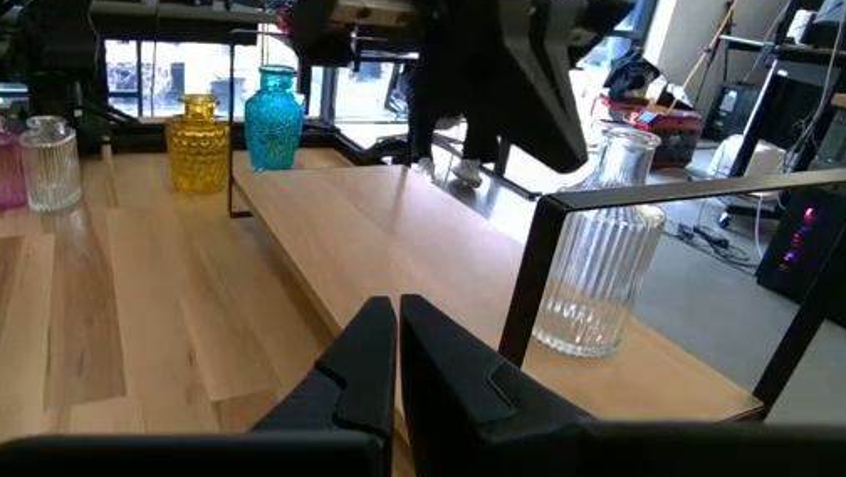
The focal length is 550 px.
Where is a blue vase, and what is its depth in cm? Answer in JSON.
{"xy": [272, 108], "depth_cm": 63.5}
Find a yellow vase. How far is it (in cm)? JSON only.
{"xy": [197, 135], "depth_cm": 58.9}
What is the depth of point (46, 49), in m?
0.574
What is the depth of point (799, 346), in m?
0.279
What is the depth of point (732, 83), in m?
4.497
